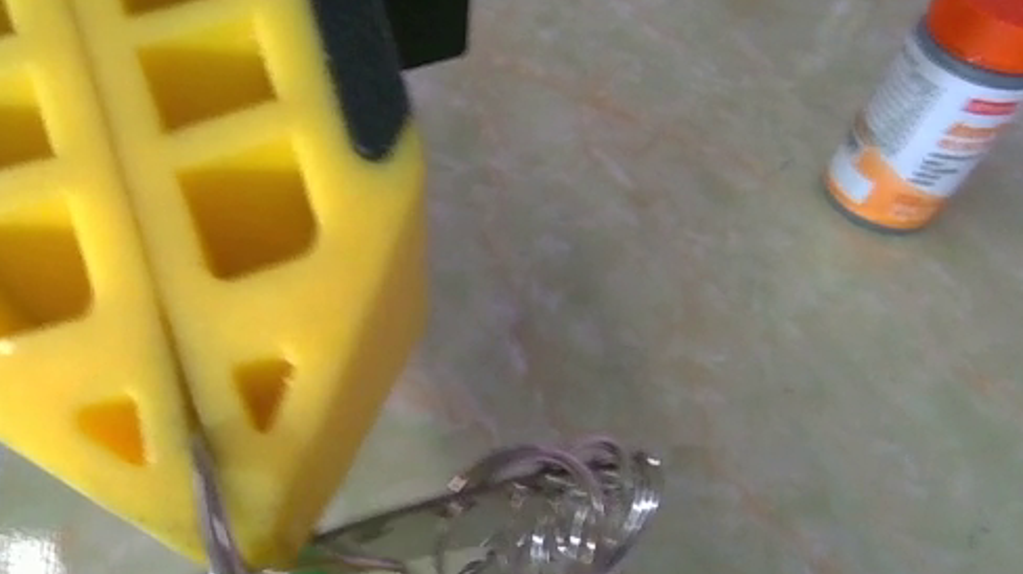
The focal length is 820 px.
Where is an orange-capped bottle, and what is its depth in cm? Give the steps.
Position in the image: (1000, 24)
Edges: (897, 58), (1000, 127)
Span in the image = sqrt((1000 - 897)^2 + (127 - 58)^2) = 124 px
Actual span: about 4.8 cm
Distance from the camera = focal length * actual span / span in the image = 820 * 4.8 / 124 = 31.7 cm
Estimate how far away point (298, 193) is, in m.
0.074
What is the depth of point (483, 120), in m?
0.406
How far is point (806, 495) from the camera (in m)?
0.292
